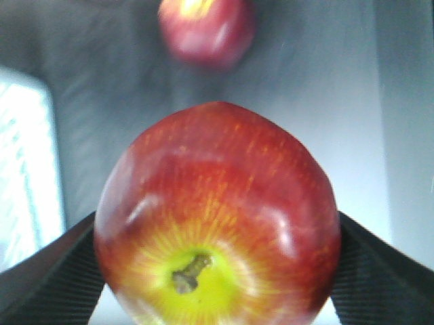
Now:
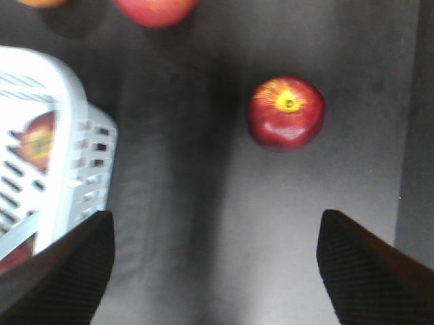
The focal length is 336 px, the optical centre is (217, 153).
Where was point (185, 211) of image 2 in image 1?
hidden
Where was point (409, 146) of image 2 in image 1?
[386, 18]
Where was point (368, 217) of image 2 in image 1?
[350, 114]
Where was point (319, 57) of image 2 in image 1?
out of view
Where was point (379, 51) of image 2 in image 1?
out of view
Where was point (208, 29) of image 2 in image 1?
out of view
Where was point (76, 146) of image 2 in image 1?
out of view
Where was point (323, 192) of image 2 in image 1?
[293, 98]
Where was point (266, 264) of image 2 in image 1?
hidden
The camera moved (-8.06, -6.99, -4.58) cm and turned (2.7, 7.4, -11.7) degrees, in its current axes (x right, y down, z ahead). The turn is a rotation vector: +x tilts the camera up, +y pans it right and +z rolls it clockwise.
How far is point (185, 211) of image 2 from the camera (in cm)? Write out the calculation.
Same point in image 1: hidden, so can't triangulate
Depth by eye ≈ 38.6 cm
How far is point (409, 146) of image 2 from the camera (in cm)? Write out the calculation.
Same point in image 1: (386, 18)
Lens distortion: small
Without the rotation = (386, 18) rotated by (-2.7, -7.4, 11.7) degrees = (353, 73)
Shift in y = 73 − 146 = -73 px
Pixels from centre = 73 − 153 = -80 px
Depth = (focal length × move down − pixels from centre × move ahead) / shift = (336 × (-6.99) − (-80) × (-4.58)) / (-73) = (-2348.64 − 366.4) / (-73) = -2715.04 / (-73) = 37.2 cm
